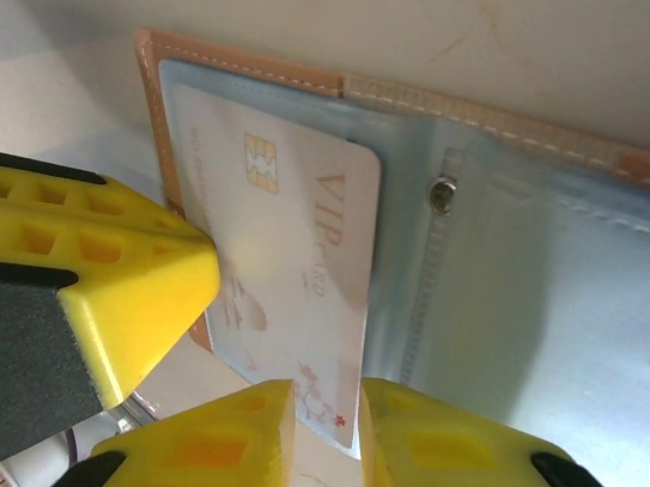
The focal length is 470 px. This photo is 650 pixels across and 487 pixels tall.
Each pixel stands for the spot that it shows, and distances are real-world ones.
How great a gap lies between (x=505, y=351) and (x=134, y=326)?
0.08 metres

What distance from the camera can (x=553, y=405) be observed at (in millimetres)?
82

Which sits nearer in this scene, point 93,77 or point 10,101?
point 93,77

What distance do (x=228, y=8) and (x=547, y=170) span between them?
0.07 metres

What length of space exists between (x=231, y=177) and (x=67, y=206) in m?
0.04

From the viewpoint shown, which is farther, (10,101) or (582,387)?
(10,101)

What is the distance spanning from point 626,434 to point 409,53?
0.229 feet

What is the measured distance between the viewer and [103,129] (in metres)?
0.15

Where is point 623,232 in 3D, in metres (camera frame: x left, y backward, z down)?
(-0.040, -0.062, -0.001)

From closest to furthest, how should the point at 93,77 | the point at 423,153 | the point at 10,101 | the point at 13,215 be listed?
the point at 423,153 < the point at 13,215 < the point at 93,77 < the point at 10,101

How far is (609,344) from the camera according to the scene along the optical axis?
0.231 feet

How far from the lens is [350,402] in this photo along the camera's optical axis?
0.12 meters

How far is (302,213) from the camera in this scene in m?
0.10

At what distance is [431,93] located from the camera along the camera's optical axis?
7.3 cm

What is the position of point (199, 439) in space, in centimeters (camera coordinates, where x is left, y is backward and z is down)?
(1.9, -7.1, 3.0)

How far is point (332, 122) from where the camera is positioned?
81 mm

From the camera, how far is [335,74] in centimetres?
8.2
